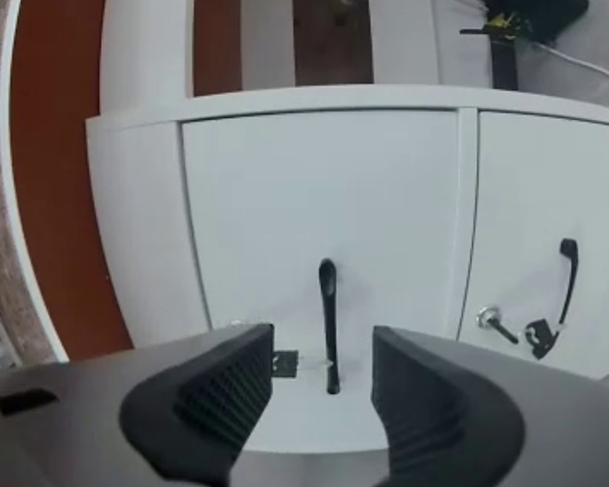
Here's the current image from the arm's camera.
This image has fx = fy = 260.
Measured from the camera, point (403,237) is 6 in away.
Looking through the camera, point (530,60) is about 16 in away.
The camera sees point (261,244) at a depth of 6 in.
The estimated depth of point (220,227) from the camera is 6 in.
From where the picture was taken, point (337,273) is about 6 in away.
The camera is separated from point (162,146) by 6 in.
